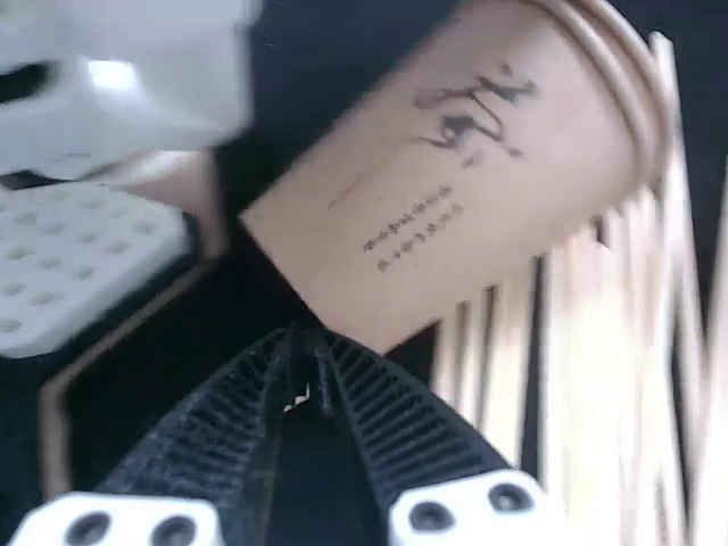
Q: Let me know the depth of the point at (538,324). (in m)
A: 0.170
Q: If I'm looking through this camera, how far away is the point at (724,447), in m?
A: 0.165
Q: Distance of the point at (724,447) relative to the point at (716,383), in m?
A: 0.020
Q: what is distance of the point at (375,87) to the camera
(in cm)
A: 19.0
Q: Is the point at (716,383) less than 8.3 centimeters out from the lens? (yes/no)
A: no
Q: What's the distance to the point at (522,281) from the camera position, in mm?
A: 174
